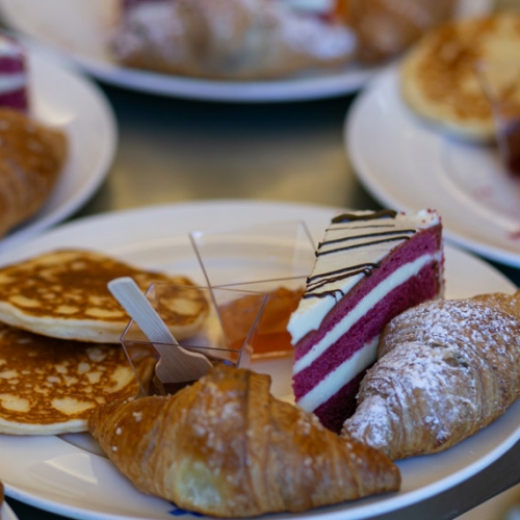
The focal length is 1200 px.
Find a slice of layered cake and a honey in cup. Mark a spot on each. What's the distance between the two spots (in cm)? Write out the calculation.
Slice of layered cake: pixel (360, 302), depth ≈ 51.5 cm
Honey in cup: pixel (266, 323), depth ≈ 55.1 cm
Difference in the image plane ≈ 4.1 cm
Depth difference = 55.1 - 51.5 = 3.6 cm
Total distance = sqrt(difference in the image plane^2 + depth difference^2) = sqrt(4.1^2 + 3.6^2) = 5.5 cm
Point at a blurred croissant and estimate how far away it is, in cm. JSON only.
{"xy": [235, 448], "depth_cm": 44.0}
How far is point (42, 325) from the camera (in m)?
0.528
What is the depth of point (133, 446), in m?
0.461
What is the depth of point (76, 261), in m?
0.598
